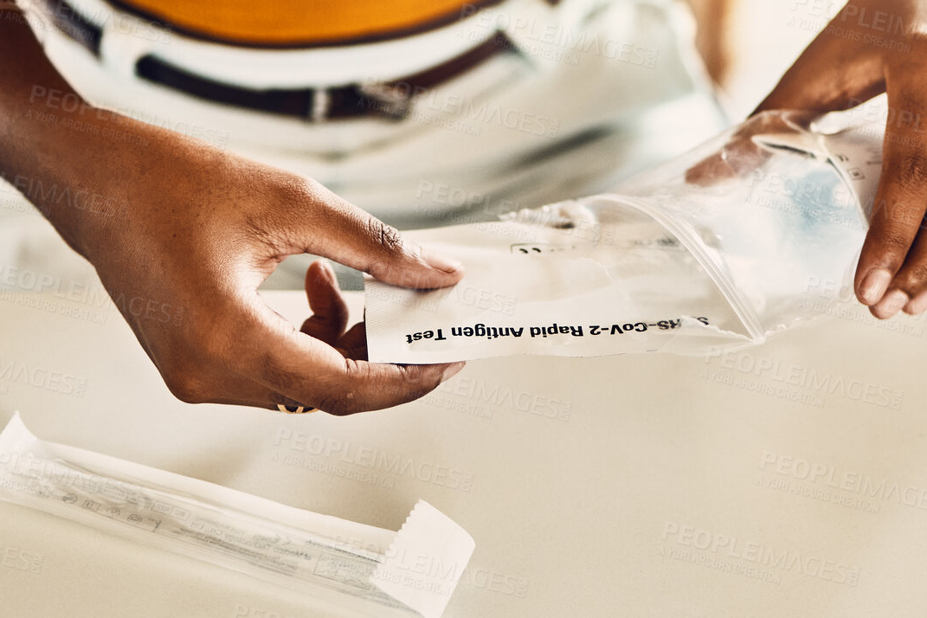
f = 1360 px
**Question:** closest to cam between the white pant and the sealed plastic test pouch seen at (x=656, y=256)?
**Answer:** The sealed plastic test pouch is nearer.

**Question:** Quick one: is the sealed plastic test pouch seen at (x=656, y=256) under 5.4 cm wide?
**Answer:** Nope

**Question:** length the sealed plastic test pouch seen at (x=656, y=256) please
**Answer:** Around 20.1 cm long.

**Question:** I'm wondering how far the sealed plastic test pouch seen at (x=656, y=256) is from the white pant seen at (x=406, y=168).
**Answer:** It's about 15.3 cm.

